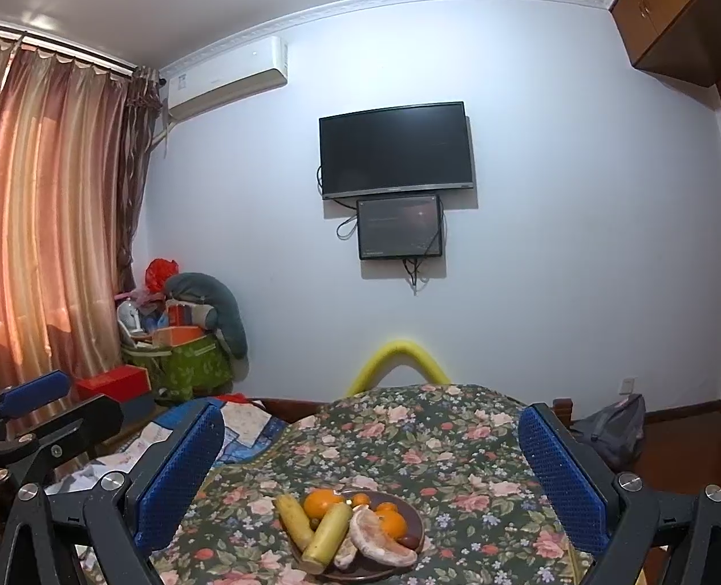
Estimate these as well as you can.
**I'm trying to tell which is farther from the camera, pixel column 367, row 199 or pixel column 179, row 209.
Options: pixel column 179, row 209 | pixel column 367, row 199**
pixel column 179, row 209

**what is distance of pixel column 302, row 343 to the camera
Options: 1.12 metres | 0.67 metres | 1.87 metres**
1.87 metres

**For this image, determine the depth of pixel column 76, row 297.
Options: 0.40 metres | 0.76 metres | 1.45 metres**
1.45 metres

**Compute the depth of pixel column 115, row 168 in camera coordinates.
Options: 3.74 metres | 1.75 metres**
1.75 metres

